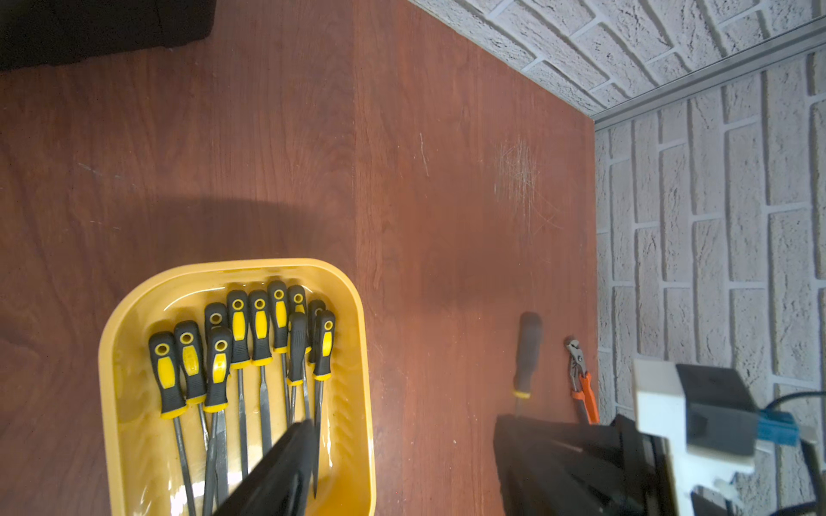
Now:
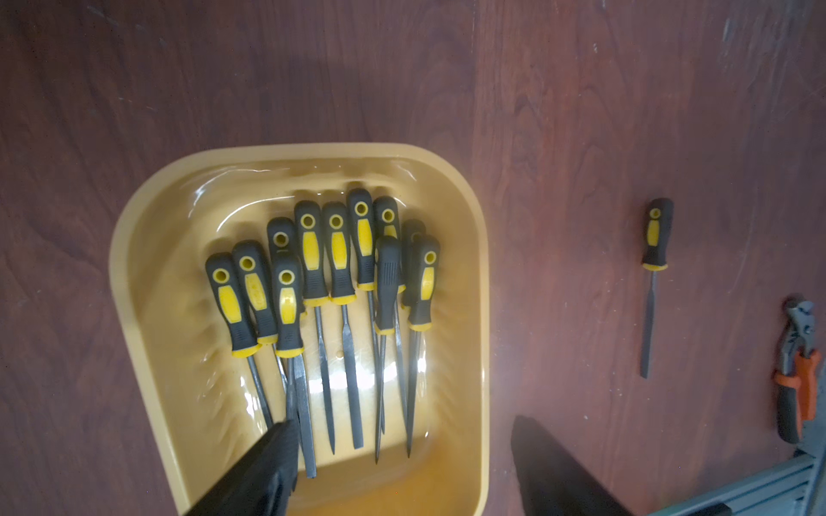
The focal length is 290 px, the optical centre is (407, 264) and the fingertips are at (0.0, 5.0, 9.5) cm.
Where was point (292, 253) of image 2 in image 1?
[225, 328]
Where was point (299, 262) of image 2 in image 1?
[230, 334]
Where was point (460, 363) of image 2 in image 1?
[354, 403]
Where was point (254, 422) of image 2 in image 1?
[171, 483]
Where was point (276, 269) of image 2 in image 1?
[213, 340]
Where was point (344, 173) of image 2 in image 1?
[266, 270]
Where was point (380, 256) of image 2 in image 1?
[292, 326]
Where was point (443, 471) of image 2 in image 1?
[344, 503]
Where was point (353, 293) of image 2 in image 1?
[270, 355]
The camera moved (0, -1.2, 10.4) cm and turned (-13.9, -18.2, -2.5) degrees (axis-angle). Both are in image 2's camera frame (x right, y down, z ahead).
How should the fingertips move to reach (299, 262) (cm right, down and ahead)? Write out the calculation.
Same point in image 1: (230, 334)
Lens distortion: small
With the camera's turn undone = (230, 334) rotated by (13.9, 18.2, 2.5) degrees = (341, 253)
Shift in x = 341 − 299 = 42 px
Pixels from centre = 341 − 407 = -66 px
Depth = (focal length × move right − pixels from centre × move ahead) ÷ shift = (290 × 0 − (-66) × 10.4) ÷ 42 = (0 − (-686.4)) ÷ 42 = 686.4 ÷ 42 = 16.3 cm
Right of the camera = (x − centre x) × depth ÷ focal length = (299 − 407) × 16.3 ÷ 290 = -6.1 cm
Down from the camera = (y − centre y) × depth ÷ focal length = (262 − 264) × 16.3 ÷ 290 = -0.1 cm
Offset = (right, down, depth) − fingertips = (-6.1, -0.1, 16.3) − (0.0, 5.0, 9.5) = (-6.1, -5.1, 6.8) cm
Would the fingertips close on that exact spot? no
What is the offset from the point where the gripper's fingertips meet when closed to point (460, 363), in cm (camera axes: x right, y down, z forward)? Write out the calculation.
Same point in image 1: (354, 403)
Lens distortion: small, but non-square pixels can throw off triangulation
Depth by eye ≈ 19.2 cm
Right of the camera ≈ 3.6 cm
Down from the camera ≈ 6.1 cm
Offset = (right, down, depth) − fingertips = (3.6, 6.1, 19.2) − (0.0, 5.0, 9.5) = (3.6, 1.1, 9.7) cm
Would the fingertips close on that exact spot? no
